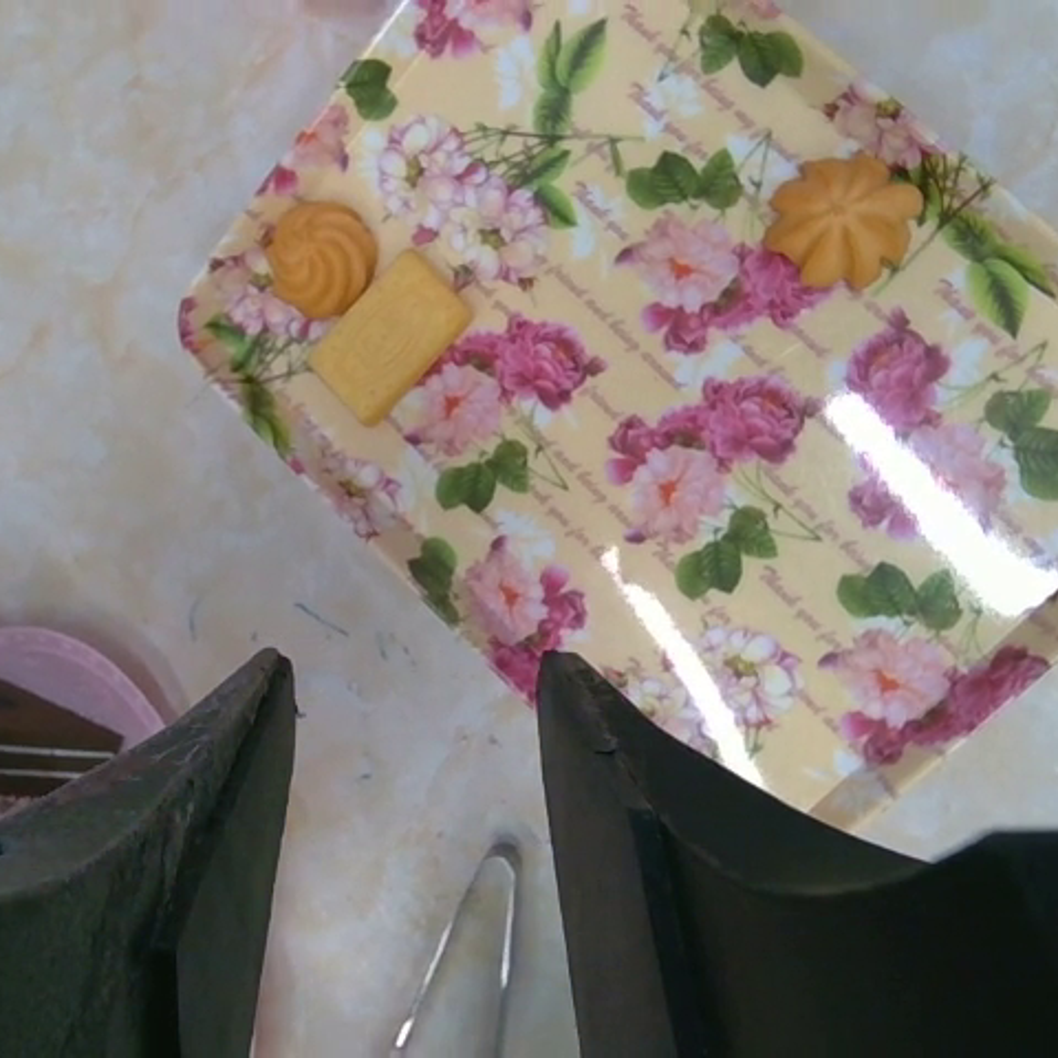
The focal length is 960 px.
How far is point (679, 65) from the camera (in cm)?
30.8
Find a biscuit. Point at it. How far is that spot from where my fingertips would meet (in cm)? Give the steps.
Where the fingertips would meet: pixel (420, 667), depth ≈ 14.9 cm
Biscuit: pixel (402, 325), depth ≈ 33.2 cm
Ahead = object depth - fingertip depth = 33.2 - 14.9 = 18.3 cm
Right of the fingertips ≈ -1.1 cm
Down from the fingertips ≈ -9.4 cm
Distance = √(ahead² + right² + down²) = √(18.3² + (-1.1)² + (-9.4)²) = 20.6 cm
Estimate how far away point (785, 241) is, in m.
0.295
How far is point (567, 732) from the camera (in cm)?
11.8
